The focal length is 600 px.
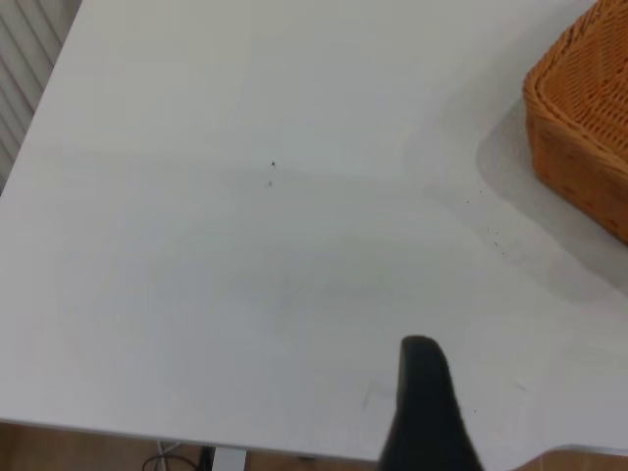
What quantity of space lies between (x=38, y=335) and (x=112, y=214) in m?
0.102

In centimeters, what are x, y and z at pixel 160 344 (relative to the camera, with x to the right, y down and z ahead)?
(-10.7, 6.8, 40.1)

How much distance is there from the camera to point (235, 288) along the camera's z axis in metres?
0.425

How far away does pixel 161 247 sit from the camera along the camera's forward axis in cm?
44.0

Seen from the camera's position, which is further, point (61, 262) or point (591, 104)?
point (591, 104)

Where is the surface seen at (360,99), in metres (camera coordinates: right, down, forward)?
(0.035, -0.126, 0.530)

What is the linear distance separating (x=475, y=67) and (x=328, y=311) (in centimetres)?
28.8

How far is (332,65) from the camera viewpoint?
0.551m

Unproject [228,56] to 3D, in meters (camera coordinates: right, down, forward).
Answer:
(-0.084, -0.170, 0.550)

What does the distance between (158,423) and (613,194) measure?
343 millimetres

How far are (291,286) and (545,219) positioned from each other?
0.676 ft

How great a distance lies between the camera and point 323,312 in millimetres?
419

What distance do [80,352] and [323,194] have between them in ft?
0.682

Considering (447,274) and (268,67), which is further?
(268,67)

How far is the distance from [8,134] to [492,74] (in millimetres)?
580

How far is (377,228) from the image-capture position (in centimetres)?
45.9

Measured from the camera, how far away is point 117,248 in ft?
1.439

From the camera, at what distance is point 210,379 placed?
1.281ft

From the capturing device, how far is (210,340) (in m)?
0.405

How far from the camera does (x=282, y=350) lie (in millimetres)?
403
